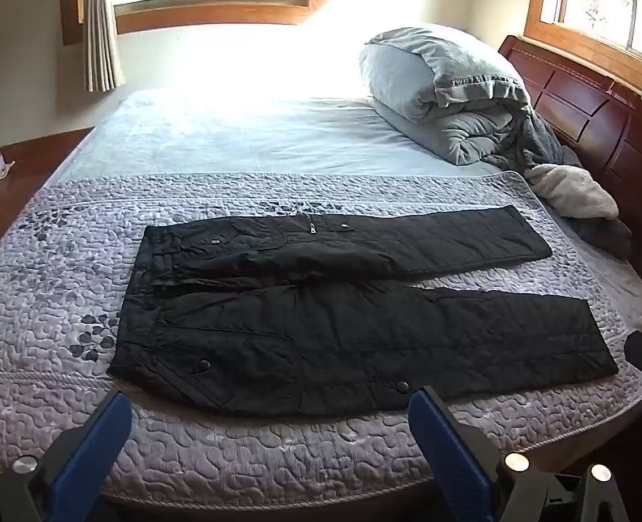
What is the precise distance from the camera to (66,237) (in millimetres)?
586

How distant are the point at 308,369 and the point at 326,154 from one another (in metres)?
0.782

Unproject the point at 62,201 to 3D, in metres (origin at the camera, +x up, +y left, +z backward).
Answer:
(0.167, 0.641, -0.691)

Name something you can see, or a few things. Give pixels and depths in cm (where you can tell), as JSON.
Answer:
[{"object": "fleece blanket", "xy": [576, 189]}, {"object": "lilac quilted bedspread", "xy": [44, 313], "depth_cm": 42.6}, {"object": "wooden headboard", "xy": [638, 143]}]

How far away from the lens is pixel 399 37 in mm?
1284

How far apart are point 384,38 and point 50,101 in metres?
2.130

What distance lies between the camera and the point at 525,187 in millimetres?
1007

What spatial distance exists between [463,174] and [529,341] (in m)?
0.684

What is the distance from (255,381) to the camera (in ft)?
1.428

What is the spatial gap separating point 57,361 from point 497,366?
0.687m

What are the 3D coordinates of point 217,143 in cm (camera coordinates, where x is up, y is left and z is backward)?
(39.2, 32.8, -105.8)

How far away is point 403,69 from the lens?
1207mm

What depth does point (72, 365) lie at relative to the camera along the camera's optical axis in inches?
14.92

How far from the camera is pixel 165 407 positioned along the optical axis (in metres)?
0.378

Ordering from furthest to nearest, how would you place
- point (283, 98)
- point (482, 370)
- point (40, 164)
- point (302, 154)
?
point (40, 164), point (283, 98), point (302, 154), point (482, 370)

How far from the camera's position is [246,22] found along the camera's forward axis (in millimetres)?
1757

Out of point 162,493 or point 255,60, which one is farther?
point 255,60
